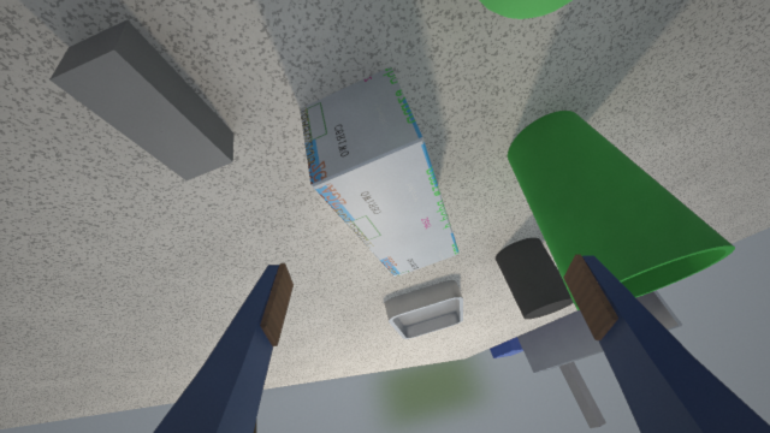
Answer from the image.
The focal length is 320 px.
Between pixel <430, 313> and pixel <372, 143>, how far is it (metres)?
0.37m
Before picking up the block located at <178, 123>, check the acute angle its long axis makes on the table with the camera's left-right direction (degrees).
74°
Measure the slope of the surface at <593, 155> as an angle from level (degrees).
84°
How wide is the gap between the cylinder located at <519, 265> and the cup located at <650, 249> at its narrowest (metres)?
0.12m
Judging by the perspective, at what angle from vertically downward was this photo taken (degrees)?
57°
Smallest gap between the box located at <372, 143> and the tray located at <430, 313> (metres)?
0.17m
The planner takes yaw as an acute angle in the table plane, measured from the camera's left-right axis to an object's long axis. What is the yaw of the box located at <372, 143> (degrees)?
71°
